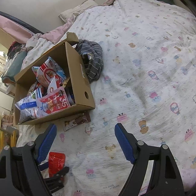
- Need depth of the open cardboard box near (80, 81) from the camera. Use cm. Number only.
= 20.8
- What is the distance between the camera and point (155, 81) (cm)? Number only.
= 18.6
- I'm trying to figure out if the grey striped cloth near (92, 60) or point (161, 129) is closer to the camera. Which?
= point (161, 129)
- Looking at this photo, would you say point (151, 57) is nearer to the camera than point (93, 22)?
= yes
